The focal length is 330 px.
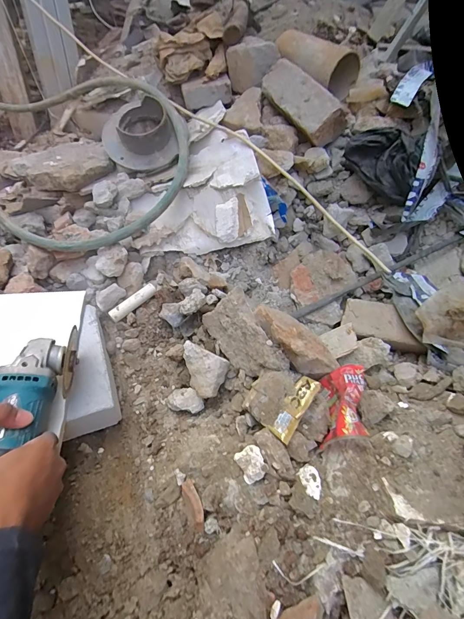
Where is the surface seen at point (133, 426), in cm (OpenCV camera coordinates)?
(-15.7, 18.5, 52.1)

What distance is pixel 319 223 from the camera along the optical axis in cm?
65.3

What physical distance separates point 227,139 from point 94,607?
29.62 inches

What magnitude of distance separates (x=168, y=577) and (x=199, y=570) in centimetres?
4.9

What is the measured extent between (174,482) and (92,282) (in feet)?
1.21

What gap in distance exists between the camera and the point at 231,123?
0.68 meters

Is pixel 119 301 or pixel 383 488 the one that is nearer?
pixel 383 488

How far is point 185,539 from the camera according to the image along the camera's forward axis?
414 mm

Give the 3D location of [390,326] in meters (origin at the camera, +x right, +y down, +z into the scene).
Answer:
(0.256, 0.028, 0.527)

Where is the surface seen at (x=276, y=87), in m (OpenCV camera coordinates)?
(0.091, -0.450, 0.666)

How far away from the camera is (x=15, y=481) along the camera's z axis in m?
0.30

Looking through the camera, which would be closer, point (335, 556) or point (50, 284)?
point (335, 556)

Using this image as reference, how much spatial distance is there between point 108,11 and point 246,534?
2.37 meters

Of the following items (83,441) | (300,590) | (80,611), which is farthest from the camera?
(83,441)

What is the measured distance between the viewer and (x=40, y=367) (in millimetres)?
409

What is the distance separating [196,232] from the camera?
2.051ft

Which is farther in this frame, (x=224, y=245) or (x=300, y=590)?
(x=224, y=245)

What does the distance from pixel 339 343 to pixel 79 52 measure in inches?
40.47

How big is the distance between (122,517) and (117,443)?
102 mm

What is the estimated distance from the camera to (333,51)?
2.179ft

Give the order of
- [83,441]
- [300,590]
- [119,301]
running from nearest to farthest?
[300,590], [83,441], [119,301]

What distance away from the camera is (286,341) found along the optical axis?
45.0 cm

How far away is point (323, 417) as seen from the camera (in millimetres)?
426
